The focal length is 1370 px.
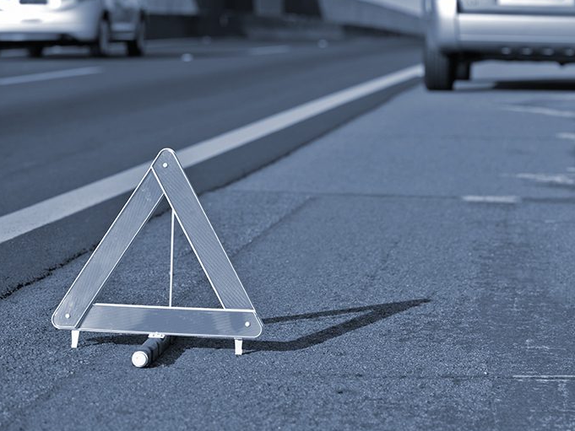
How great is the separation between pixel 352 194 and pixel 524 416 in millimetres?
4019

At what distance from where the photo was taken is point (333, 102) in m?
13.3

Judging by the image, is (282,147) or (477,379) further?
(282,147)

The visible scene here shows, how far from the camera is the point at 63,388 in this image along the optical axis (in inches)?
149

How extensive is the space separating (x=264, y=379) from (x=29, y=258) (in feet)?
6.50

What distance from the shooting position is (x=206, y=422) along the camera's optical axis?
350 centimetres

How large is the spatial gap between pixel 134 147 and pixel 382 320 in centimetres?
511

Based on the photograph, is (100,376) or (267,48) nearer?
(100,376)

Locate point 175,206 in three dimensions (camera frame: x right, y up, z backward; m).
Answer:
(-0.35, 0.03, -4.24)

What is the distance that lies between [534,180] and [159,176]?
14.1ft

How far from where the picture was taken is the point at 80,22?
1977 cm

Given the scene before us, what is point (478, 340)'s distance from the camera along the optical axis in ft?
14.4

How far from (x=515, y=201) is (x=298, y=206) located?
1.20 meters

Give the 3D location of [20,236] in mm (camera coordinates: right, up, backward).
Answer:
(-1184, -94, -6086)

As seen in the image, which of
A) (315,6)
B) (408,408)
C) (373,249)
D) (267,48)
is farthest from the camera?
(315,6)

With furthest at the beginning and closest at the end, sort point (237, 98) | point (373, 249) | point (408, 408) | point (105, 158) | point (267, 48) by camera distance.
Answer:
point (267, 48) → point (237, 98) → point (105, 158) → point (373, 249) → point (408, 408)

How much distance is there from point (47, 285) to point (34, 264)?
1.24 ft

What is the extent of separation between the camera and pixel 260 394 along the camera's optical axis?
376cm

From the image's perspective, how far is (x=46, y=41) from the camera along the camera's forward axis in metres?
19.7

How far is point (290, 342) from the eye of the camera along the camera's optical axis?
4.36 meters

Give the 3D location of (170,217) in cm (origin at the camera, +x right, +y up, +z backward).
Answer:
(-58, -1, -676)

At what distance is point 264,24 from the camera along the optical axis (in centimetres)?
3959
